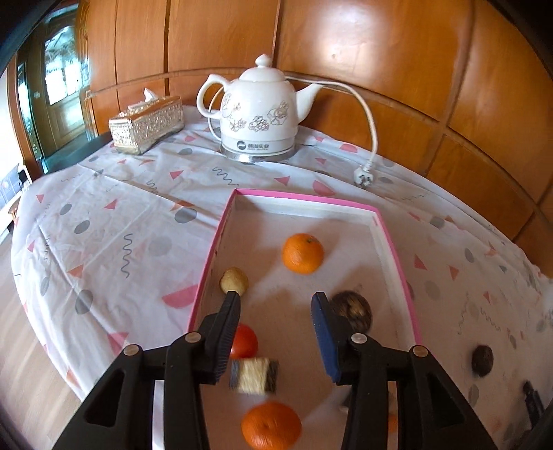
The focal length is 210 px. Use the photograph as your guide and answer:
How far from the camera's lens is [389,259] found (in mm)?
208

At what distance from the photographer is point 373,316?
0.591 ft

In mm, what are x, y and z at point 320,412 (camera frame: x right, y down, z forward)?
(36, 131, 120)

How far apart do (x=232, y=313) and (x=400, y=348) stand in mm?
165

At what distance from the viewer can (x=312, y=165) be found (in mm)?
365

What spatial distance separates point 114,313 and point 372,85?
1.755 feet

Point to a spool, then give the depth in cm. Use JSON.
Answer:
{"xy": [255, 376], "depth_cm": 11.5}

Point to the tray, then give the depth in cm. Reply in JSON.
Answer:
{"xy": [387, 244], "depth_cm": 21.4}

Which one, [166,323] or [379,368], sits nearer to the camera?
[379,368]

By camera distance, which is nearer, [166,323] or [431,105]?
[166,323]

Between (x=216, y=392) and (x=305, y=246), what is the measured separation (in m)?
0.144

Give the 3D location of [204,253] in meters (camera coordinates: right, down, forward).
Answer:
(-0.074, 0.014, 0.217)

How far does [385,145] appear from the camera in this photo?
1.231 feet

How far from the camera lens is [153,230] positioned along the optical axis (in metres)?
0.233

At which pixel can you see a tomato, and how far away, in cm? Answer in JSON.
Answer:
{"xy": [244, 341], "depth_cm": 13.7}

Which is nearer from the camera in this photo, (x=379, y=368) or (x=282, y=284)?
(x=379, y=368)

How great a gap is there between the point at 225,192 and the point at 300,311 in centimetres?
19.4

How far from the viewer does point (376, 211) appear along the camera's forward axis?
0.809 ft

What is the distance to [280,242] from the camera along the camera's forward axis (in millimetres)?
231

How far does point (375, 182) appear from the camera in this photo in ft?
1.183
